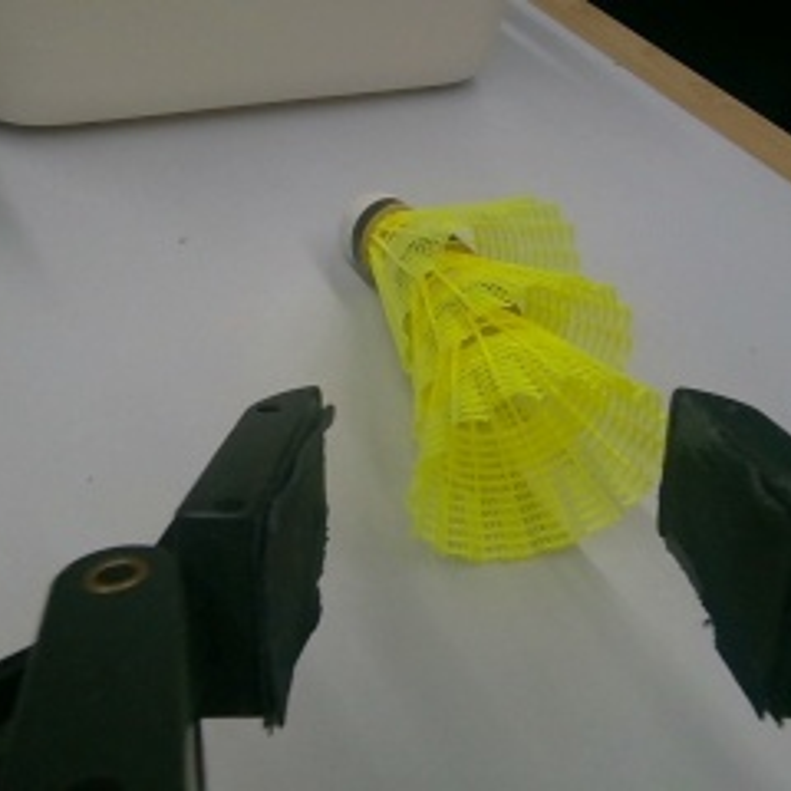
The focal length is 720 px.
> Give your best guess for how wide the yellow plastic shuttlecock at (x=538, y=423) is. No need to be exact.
6 centimetres
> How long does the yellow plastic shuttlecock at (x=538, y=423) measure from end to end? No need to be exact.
10 centimetres
